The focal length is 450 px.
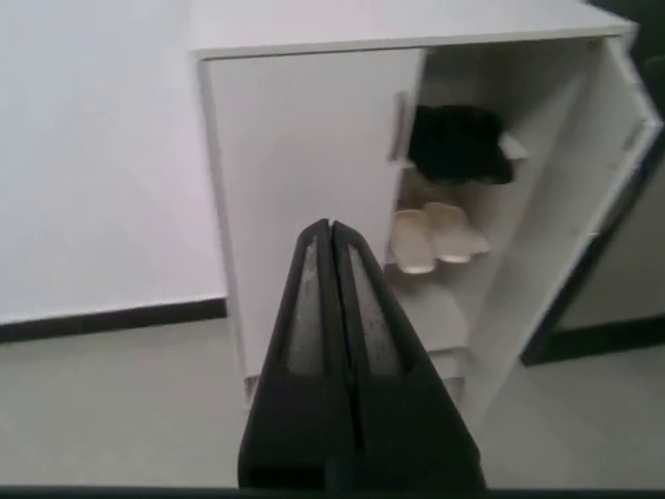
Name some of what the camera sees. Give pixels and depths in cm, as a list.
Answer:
- cream slippers (437,236): 101.2 cm

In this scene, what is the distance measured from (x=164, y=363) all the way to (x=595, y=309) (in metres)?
1.086

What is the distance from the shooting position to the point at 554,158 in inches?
31.05

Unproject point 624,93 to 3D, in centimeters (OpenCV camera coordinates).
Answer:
(40.8, -21.9, 67.4)

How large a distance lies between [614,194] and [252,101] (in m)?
0.557

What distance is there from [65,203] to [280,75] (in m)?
0.661

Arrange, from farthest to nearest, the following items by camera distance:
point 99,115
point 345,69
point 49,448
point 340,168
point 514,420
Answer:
point 514,420 → point 49,448 → point 99,115 → point 340,168 → point 345,69

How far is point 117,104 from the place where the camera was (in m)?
0.842

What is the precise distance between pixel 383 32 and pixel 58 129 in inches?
25.84

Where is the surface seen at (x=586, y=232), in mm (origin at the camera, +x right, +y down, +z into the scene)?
(413, -28, 779)

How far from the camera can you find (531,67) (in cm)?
82.2

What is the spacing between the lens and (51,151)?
868 mm

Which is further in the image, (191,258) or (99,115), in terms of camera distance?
(191,258)

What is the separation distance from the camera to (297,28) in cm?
57.0

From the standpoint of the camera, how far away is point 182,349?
1.211 metres

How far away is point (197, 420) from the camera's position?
1.083 metres

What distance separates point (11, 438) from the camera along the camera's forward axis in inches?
39.54

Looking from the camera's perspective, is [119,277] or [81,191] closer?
[81,191]
